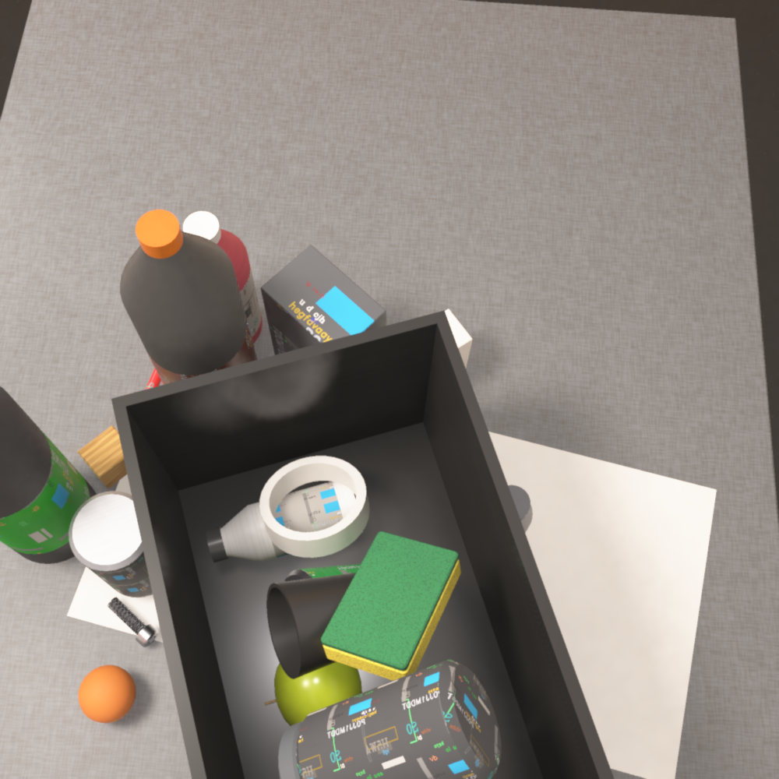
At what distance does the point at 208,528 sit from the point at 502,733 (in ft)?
1.05

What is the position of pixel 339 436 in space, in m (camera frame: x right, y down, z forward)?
(-0.047, 0.044, 0.926)

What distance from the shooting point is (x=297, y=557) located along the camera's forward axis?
2.975 feet

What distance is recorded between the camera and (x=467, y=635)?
88.3 cm

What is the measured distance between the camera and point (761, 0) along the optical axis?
2392 millimetres

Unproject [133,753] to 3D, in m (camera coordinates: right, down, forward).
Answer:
(-0.219, 0.311, 0.843)

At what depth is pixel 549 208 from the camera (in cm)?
106.0

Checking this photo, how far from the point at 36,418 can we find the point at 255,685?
33.6cm

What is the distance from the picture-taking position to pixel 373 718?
632 mm

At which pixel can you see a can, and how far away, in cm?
[111, 543], 78.8 cm

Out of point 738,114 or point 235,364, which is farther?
point 738,114

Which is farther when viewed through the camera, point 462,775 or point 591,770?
point 591,770

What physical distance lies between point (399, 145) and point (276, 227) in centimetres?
16.8

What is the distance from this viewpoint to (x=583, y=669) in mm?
876

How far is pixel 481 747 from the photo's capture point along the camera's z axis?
0.62 m

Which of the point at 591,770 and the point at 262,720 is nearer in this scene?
the point at 591,770

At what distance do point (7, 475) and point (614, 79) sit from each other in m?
0.80

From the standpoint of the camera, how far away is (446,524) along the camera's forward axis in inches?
36.26
